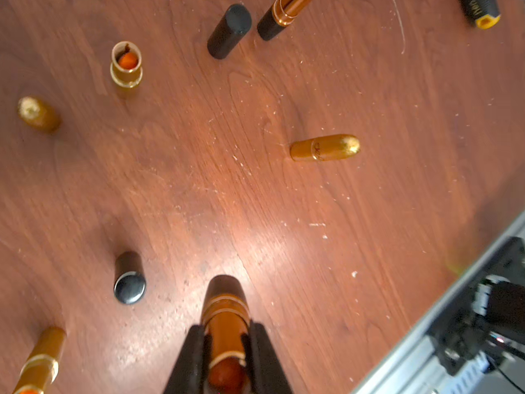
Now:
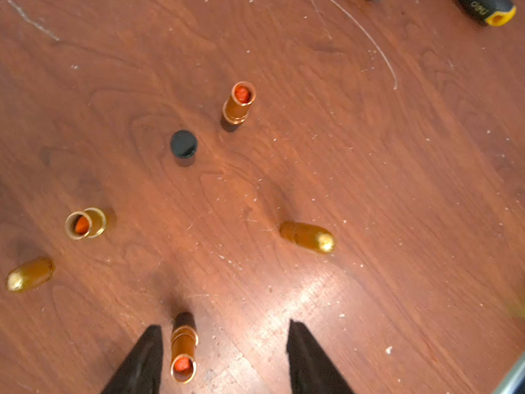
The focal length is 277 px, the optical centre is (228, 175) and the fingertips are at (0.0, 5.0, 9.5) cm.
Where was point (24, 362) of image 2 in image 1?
[8, 215]
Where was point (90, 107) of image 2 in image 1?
out of view
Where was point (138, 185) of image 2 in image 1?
[167, 61]
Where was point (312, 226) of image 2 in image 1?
[335, 135]
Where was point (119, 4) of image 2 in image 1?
out of view
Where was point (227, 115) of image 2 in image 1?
[277, 11]
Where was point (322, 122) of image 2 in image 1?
[342, 60]
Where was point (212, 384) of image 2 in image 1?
[205, 276]
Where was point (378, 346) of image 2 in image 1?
[347, 269]
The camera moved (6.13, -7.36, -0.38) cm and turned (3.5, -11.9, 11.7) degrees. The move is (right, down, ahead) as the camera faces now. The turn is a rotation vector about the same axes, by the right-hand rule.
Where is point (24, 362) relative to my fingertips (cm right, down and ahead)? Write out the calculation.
Same point in image 1: (8, 215)
Lens distortion: small, but non-square pixels can throw off triangulation
Depth ~ 21.9 cm
Right of the camera ~ -16.2 cm
Down from the camera ~ 13.8 cm
Offset = (right, down, depth) - fingertips = (-16.2, 13.8, 21.9) - (0.0, 5.0, 9.5) = (-16.2, 8.8, 12.4) cm
Between the fingers? no
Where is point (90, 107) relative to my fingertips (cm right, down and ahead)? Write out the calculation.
Same point in image 1: out of view, so can't triangulate
Depth ~ 24.0 cm
Right of the camera ~ -12.0 cm
Down from the camera ~ -5.5 cm
Offset = (right, down, depth) - fingertips = (-12.0, -5.5, 24.0) - (0.0, 5.0, 9.5) = (-12.0, -10.5, 14.5) cm
Between the fingers? no
